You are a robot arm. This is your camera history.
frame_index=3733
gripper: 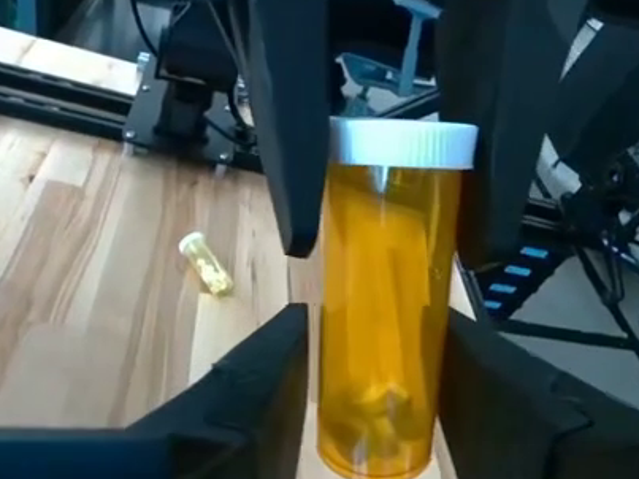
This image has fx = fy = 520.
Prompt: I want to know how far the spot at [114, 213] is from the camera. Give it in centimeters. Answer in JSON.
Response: {"estimate_cm": 52.2}

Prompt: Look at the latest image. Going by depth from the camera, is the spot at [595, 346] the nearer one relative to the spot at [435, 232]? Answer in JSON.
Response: {"estimate": false}

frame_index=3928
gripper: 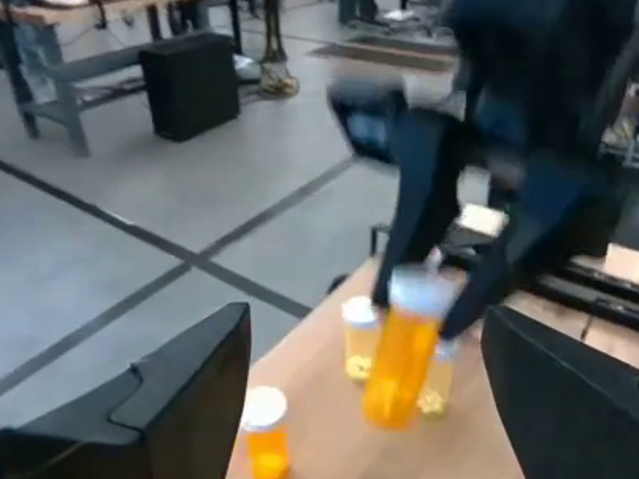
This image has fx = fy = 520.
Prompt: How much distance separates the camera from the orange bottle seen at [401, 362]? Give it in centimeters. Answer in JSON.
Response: {"estimate_cm": 18.8}

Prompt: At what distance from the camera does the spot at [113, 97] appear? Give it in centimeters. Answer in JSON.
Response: {"estimate_cm": 341.1}

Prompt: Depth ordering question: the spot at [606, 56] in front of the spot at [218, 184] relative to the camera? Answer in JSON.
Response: {"estimate": true}

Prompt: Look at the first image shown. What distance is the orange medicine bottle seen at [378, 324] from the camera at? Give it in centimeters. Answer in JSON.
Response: {"estimate_cm": 9.0}

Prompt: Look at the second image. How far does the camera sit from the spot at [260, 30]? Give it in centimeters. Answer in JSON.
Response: {"estimate_cm": 516.6}

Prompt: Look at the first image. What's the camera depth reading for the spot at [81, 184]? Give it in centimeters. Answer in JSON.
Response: {"estimate_cm": 53.5}

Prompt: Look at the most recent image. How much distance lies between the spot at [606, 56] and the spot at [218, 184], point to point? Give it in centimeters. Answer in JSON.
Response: {"estimate_cm": 280.7}

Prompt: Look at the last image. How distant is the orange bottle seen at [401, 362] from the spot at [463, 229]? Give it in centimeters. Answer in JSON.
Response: {"estimate_cm": 63.3}

